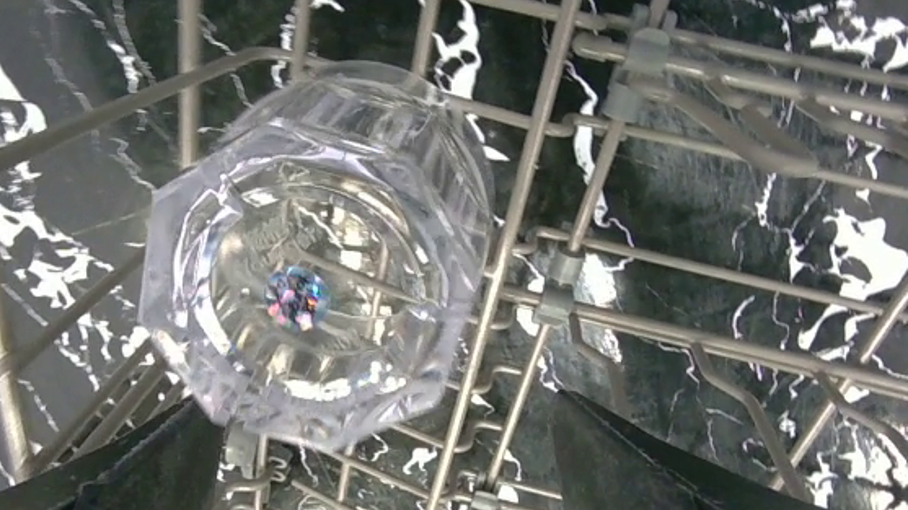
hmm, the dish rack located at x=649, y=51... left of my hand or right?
right
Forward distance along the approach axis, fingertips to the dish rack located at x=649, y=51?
about 0.090 m
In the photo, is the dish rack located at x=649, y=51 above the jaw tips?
yes
